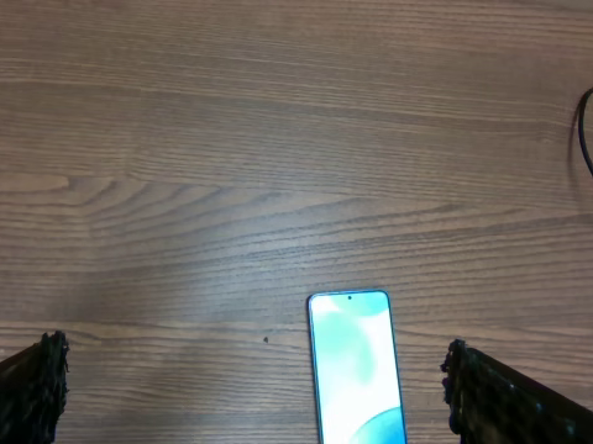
how far is the spot at pixel <172, 339> from the spot at pixel <297, 225> in real life
Answer:
14.8 cm.
How far is the spot at pixel <297, 225> from me, looking through this camera?
Answer:
37.2 cm.
What distance separates the spot at pixel <476, 86> from the camera?
Answer:
45.5 cm.
How far is the spot at pixel <320, 79> from the spot at pixel <476, 86>?
Answer:
17.7 cm.
Camera-to-spot at pixel <172, 339> range?
Answer:
32.5 cm.
Now determine: the spot at pixel <320, 79> or the spot at pixel <47, 412>, which is farther from the camera?
Answer:
The spot at pixel <320, 79>.
From this vantage point, how far off is the spot at pixel <236, 184>?
Answer:
36.7 cm.
depth of the spot at pixel <554, 311>
Answer:
41.9 cm.
